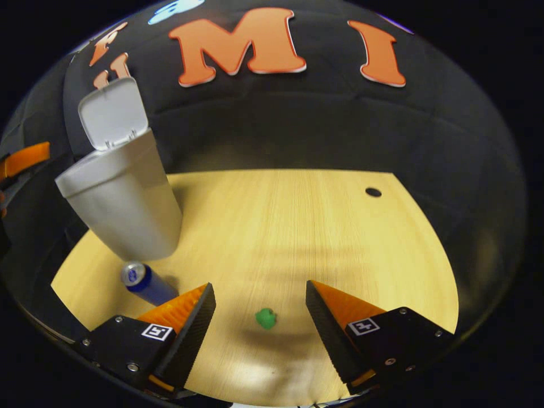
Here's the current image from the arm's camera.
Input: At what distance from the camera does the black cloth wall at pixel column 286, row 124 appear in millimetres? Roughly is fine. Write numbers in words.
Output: four hundred eighty millimetres
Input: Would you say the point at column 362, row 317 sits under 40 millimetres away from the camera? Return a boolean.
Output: false
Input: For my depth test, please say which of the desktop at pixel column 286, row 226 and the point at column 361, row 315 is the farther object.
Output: the desktop at pixel column 286, row 226
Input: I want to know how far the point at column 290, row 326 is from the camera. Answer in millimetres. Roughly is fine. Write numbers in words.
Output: two hundred eight millimetres
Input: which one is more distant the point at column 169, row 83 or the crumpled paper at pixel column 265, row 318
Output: the point at column 169, row 83
